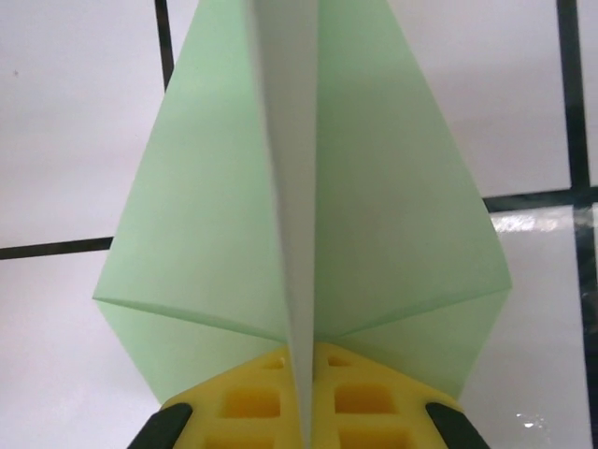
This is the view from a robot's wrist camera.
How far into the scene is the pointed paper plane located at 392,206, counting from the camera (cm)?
8.9 centimetres
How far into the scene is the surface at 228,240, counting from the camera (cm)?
10.1 centimetres
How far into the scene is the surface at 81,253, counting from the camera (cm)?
11.7 centimetres
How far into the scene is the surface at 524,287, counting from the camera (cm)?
8.7 centimetres
